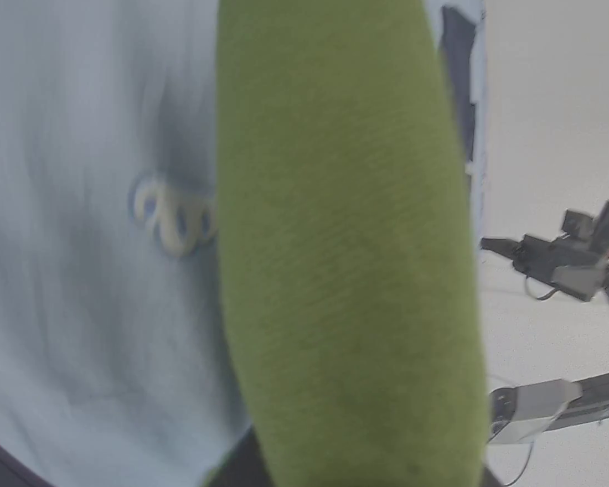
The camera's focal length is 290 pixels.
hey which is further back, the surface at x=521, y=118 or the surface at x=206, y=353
surface at x=521, y=118
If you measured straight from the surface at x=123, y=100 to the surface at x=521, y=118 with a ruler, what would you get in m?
0.96
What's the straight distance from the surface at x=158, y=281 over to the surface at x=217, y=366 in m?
0.06
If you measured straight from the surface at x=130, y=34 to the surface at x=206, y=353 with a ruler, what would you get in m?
0.16
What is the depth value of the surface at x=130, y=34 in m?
0.09
